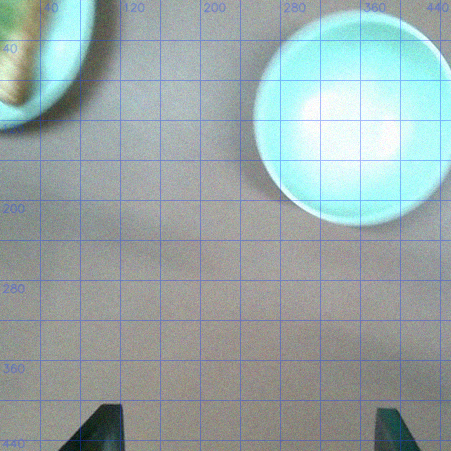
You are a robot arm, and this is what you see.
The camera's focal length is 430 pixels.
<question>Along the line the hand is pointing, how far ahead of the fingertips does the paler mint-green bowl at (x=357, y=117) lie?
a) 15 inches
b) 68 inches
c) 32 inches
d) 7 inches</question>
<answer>d</answer>
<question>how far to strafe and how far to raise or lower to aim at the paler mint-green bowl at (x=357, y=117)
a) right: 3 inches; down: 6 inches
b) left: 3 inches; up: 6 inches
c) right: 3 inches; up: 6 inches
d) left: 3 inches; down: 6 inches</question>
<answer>c</answer>
